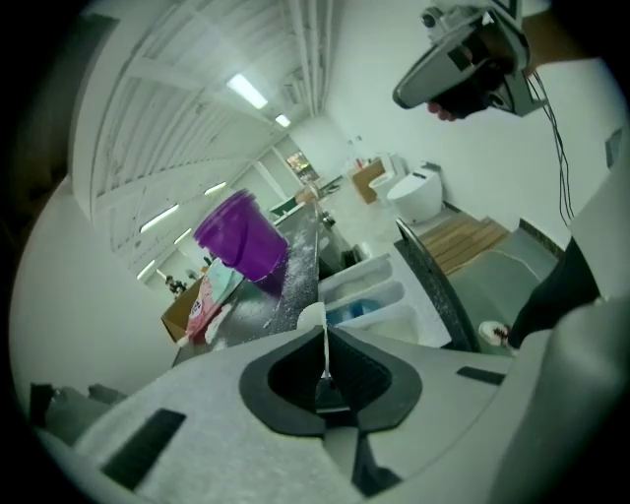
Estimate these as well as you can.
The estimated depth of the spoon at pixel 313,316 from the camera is 12.6 centimeters.
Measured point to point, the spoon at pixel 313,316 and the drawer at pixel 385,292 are 12.3 centimeters apart.
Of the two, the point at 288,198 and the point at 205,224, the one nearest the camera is the point at 205,224.
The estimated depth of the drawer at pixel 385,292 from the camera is 20.0 centimeters.
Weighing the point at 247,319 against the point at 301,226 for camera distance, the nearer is the point at 247,319.
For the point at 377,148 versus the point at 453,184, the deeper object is the point at 377,148.
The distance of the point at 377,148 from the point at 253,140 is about 344.8 centimeters.
